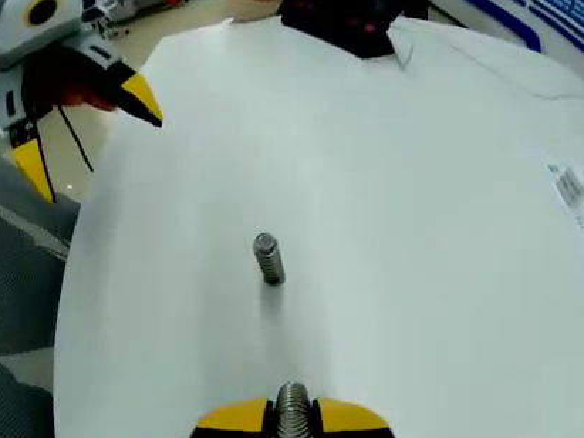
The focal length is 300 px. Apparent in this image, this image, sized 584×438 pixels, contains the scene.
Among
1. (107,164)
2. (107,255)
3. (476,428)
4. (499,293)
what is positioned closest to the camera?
(476,428)

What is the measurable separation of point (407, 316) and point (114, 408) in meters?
0.24

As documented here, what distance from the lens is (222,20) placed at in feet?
8.08

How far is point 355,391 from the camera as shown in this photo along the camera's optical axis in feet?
0.57

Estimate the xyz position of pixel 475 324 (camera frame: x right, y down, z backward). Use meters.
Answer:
(0.145, 0.079, -0.193)

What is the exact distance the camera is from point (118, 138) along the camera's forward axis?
13.25 inches

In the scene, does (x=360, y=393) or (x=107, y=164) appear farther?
(x=107, y=164)

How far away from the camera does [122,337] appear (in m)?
0.20

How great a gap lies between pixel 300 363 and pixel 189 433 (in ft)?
0.32

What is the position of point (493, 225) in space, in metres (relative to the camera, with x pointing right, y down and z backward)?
(0.194, 0.000, -0.241)

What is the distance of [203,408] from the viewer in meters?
0.17

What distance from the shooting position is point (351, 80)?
0.37 meters

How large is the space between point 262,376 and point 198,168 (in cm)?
20.6

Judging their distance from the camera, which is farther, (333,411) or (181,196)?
(181,196)

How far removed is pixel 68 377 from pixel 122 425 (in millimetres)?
71

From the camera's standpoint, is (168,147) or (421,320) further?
(168,147)

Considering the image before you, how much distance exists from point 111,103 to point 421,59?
17.85 inches

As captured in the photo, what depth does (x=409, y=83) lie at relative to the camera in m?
0.37

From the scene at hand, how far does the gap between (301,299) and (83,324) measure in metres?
0.20

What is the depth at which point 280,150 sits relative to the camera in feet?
0.98

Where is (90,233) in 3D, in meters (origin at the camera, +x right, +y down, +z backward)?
(-0.207, 0.008, -0.257)

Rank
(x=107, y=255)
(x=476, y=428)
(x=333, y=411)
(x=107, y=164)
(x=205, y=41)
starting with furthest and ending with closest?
(x=205, y=41), (x=107, y=164), (x=107, y=255), (x=476, y=428), (x=333, y=411)

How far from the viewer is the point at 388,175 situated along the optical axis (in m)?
0.27
